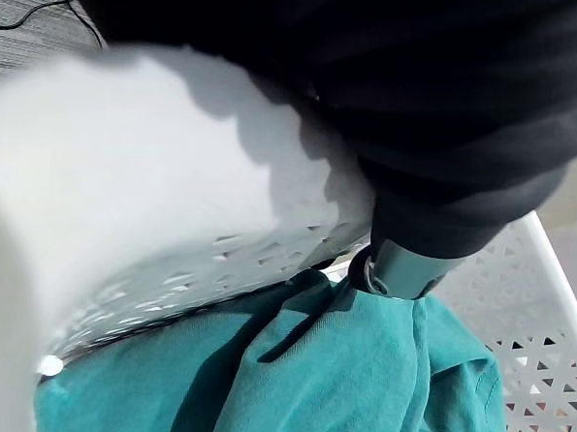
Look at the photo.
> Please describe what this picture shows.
A gripper with a black, pleated sleeve reaches down to a teal piece of fabric in a white plastic basket with triangular perforations.
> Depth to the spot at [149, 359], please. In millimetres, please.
102 mm
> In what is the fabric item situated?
A white perforated plastic basket
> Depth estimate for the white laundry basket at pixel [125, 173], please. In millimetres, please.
47 mm
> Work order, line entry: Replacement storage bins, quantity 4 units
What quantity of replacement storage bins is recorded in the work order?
4 units
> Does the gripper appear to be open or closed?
The gripper appears to be closed on the fabric.
